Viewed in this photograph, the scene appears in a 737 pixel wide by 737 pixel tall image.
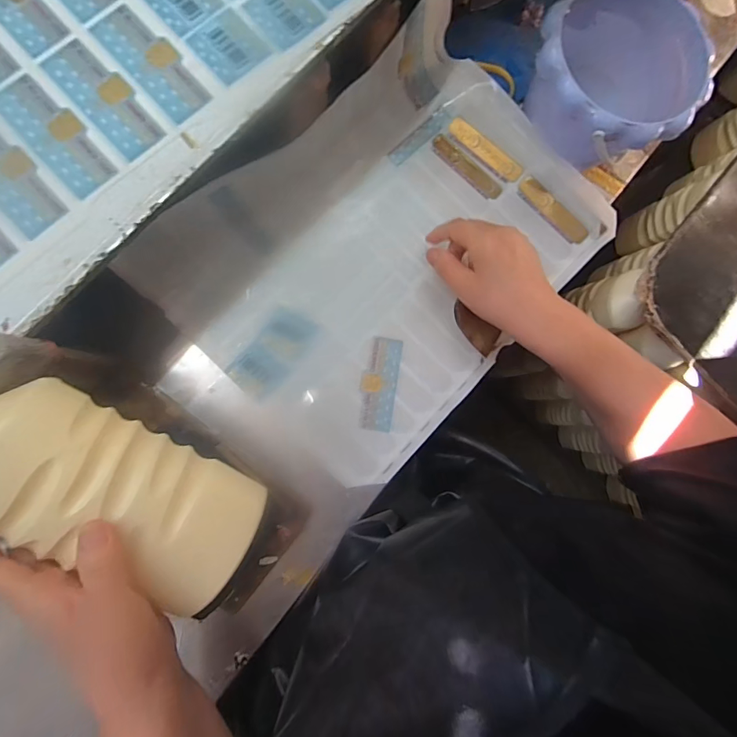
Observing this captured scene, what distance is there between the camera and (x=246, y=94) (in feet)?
0.984

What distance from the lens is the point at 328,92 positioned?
35.2 centimetres

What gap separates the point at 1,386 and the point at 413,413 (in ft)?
1.069

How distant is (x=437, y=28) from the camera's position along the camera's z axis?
0.417 metres

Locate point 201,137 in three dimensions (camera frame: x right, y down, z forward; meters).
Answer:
(-0.121, -0.167, 0.296)

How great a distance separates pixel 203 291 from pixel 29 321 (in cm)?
14.7

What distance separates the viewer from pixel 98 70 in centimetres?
29.4

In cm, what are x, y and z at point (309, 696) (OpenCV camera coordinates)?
(-4.0, 22.4, 27.9)

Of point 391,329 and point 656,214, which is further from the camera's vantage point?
point 656,214

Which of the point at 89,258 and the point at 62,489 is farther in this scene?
the point at 89,258

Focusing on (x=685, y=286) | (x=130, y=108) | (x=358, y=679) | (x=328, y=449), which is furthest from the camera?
(x=685, y=286)

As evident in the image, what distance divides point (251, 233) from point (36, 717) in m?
0.466

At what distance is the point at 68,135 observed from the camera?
290mm

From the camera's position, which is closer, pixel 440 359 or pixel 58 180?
pixel 58 180

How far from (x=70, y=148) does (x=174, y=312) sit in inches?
5.94

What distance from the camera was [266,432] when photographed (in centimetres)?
40.4

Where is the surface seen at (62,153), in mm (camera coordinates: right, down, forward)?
(-215, -151, 288)

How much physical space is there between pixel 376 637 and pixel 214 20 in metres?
0.452

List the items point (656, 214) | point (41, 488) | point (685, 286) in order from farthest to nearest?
point (656, 214) > point (685, 286) > point (41, 488)

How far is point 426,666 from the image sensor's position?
0.792 ft

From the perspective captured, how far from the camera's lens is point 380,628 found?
271 mm

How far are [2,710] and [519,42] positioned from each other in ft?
2.742

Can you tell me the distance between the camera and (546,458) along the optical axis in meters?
0.922
